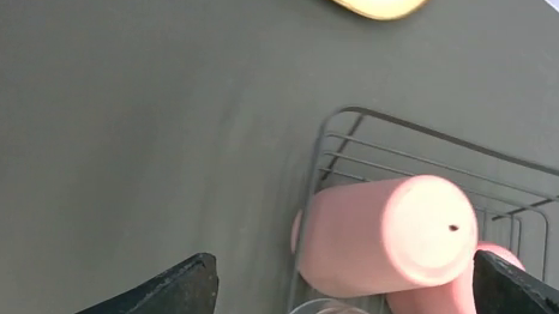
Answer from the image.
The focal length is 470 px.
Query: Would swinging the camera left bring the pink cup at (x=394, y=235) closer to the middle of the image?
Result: no
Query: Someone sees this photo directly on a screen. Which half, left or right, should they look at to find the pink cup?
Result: right
